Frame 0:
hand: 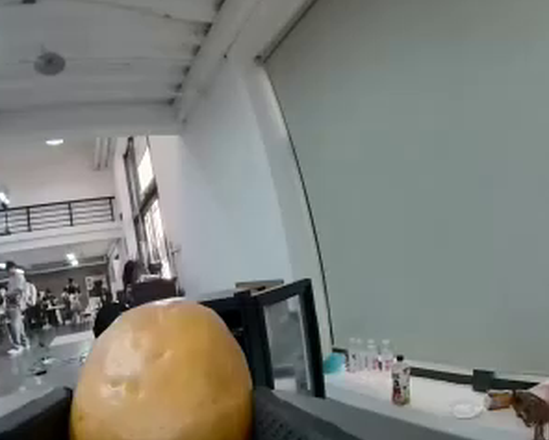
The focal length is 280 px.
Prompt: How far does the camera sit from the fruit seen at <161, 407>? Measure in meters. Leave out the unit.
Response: 0.06

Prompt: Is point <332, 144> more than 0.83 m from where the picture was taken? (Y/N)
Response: Y

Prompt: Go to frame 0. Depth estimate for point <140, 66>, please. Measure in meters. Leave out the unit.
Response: 2.27

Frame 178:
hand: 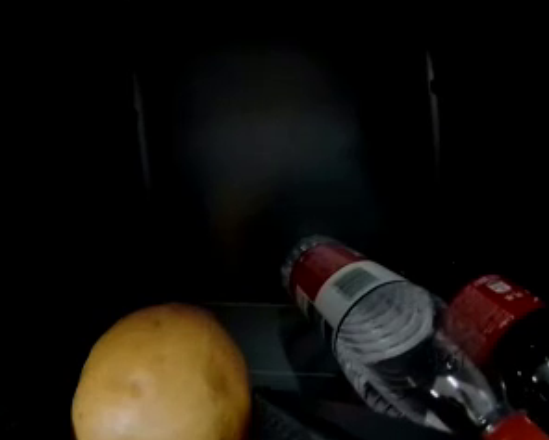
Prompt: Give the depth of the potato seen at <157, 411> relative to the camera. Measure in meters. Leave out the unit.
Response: 0.06

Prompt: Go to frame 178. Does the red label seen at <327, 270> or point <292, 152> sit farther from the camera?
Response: point <292, 152>

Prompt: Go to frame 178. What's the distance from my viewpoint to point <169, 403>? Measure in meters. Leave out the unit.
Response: 0.06

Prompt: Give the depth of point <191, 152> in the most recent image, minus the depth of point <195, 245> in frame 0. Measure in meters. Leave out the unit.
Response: -2.81

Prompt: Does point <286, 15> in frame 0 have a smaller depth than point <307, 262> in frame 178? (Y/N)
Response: N

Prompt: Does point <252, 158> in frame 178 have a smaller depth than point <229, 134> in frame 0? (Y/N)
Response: Y

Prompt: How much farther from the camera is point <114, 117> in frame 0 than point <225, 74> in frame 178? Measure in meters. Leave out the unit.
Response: 2.29

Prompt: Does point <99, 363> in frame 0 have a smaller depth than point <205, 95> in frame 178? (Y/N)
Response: Y

